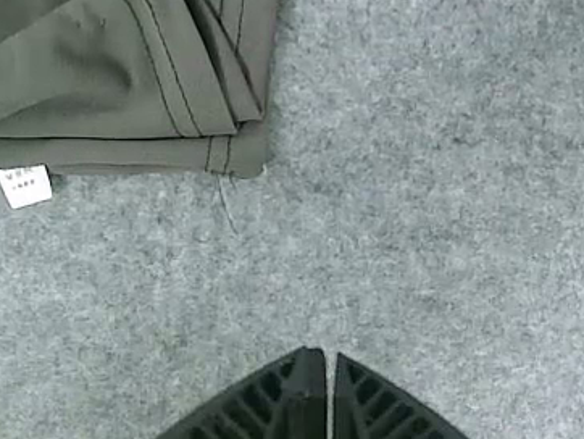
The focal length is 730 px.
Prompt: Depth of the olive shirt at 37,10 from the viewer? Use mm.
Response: 252

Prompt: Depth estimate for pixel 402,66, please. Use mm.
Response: 263

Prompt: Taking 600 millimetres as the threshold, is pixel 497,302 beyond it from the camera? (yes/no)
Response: No

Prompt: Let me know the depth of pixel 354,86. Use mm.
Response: 263

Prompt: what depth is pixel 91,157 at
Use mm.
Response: 258

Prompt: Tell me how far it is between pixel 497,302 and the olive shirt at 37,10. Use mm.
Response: 192

